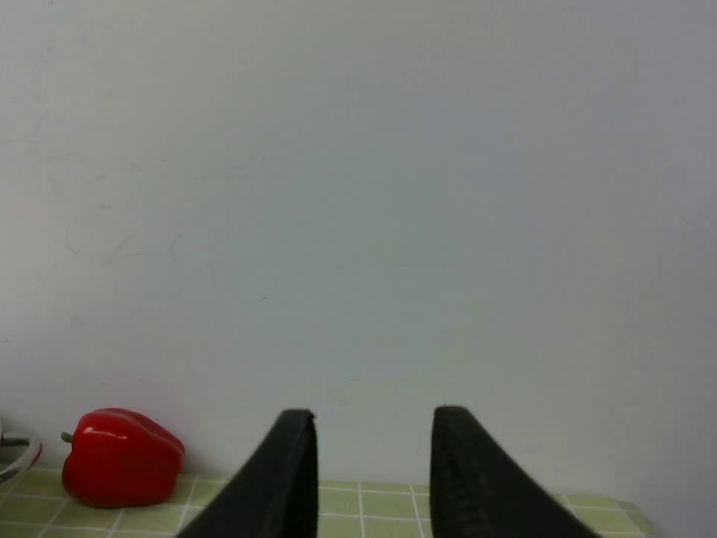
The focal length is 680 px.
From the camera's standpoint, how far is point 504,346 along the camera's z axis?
0.60m

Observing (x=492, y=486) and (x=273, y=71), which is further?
(x=273, y=71)

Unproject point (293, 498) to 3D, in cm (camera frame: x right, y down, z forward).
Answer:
(-0.8, 3.0, 8.7)

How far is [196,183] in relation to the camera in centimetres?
55.9

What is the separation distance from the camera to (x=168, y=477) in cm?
55.1

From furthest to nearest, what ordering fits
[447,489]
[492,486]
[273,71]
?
[273,71]
[447,489]
[492,486]

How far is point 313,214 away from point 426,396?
191 millimetres

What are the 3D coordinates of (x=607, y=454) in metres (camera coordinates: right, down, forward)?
(0.228, 0.170, 0.623)

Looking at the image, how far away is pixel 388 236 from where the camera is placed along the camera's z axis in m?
0.57

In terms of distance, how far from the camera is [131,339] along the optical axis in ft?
1.91

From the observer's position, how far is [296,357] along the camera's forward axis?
0.59 meters

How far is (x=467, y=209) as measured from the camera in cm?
57.1

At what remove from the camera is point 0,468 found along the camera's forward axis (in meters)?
0.48

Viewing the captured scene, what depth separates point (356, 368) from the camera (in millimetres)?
595

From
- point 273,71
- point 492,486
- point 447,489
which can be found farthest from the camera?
point 273,71

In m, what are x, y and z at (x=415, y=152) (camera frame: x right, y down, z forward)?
(0.047, -0.096, 0.560)

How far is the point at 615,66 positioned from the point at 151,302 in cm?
42.9

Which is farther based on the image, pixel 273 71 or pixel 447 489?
pixel 273 71

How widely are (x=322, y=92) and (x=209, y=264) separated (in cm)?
17.1

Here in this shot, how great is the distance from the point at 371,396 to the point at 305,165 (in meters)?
0.21

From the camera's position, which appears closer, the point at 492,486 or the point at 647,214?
the point at 492,486

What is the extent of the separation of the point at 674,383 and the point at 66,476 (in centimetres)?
52.4

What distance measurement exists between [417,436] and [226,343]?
19.0cm
